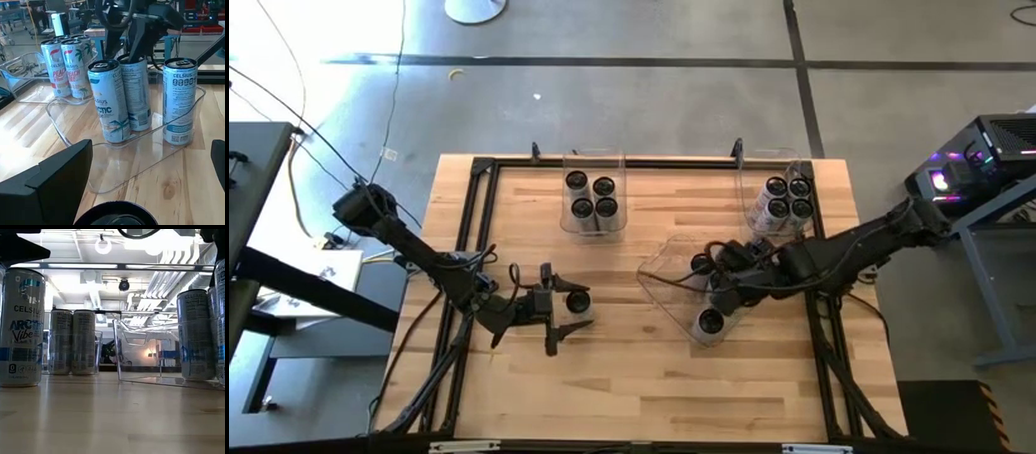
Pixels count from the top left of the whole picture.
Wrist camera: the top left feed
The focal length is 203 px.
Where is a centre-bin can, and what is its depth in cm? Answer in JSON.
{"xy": [179, 99], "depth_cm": 34.4}
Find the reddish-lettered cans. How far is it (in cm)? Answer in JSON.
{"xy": [68, 67], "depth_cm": 54.8}
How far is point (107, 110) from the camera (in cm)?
37.3
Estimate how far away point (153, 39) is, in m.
0.346
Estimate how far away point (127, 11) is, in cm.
36.3
